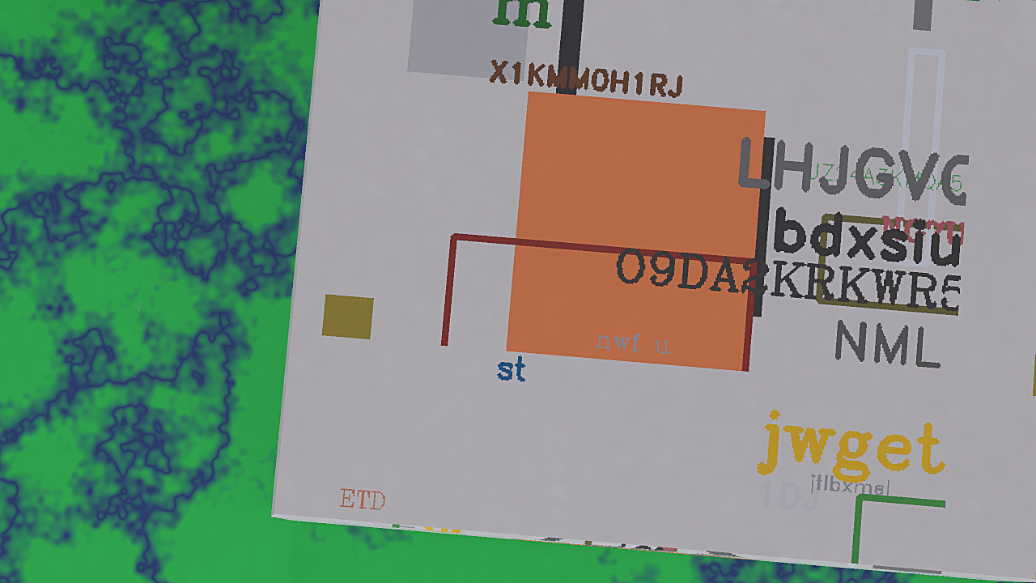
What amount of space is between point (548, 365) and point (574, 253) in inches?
1.15

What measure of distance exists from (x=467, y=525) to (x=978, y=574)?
5.07 inches

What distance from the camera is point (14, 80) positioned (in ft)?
2.354

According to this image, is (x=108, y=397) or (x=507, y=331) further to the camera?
(x=108, y=397)

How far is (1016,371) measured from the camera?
2.133ft

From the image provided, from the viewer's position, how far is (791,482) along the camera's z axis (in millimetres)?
647

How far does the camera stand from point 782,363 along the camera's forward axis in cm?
65.0

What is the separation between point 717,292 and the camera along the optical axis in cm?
65.2

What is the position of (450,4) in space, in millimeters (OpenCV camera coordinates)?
(-17, -74, 660)

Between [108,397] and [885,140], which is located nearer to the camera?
[885,140]

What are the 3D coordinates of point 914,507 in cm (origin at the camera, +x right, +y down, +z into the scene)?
(10.0, 5.4, 64.7)

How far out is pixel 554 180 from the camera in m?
0.655

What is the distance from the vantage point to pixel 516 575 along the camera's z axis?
703 mm

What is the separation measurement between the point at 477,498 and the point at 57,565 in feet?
0.429

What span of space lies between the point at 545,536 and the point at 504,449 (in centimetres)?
2.4

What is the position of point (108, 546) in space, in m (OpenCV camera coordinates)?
(-0.112, 0.070, 0.704)

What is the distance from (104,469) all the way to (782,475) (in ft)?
0.622

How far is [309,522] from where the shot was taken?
704mm

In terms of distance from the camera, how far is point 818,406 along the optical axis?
64.9 centimetres

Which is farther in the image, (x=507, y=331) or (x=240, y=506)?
(x=240, y=506)

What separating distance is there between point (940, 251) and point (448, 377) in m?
0.129
